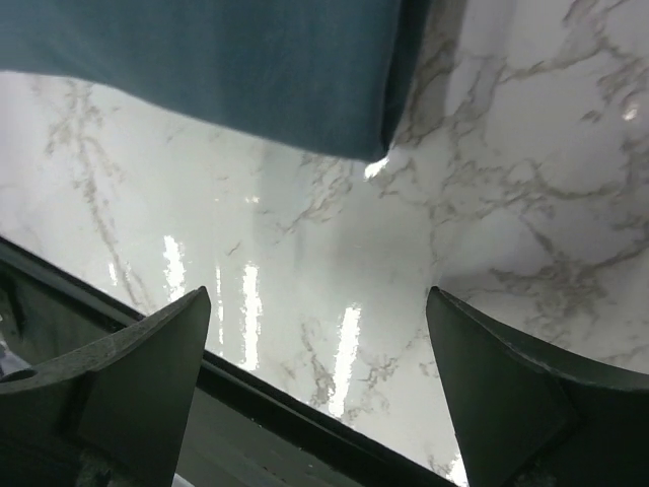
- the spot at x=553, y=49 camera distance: 106mm
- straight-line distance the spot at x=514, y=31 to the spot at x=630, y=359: 108mm
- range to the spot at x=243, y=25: 117mm
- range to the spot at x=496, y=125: 120mm
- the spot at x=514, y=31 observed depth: 109mm
